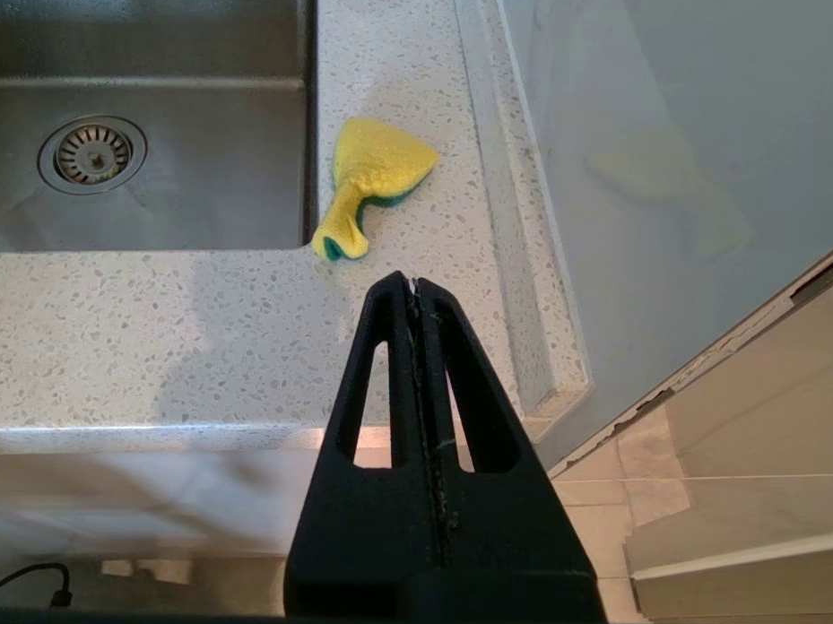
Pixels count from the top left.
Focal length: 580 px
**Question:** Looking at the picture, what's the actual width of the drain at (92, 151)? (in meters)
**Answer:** 0.116m wide.

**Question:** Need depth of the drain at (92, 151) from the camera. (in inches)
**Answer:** The depth is 25.3in.

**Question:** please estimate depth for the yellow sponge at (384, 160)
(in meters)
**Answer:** The depth is 0.347m.

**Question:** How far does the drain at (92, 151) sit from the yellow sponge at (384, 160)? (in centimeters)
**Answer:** Roughly 43.9cm in a straight line.

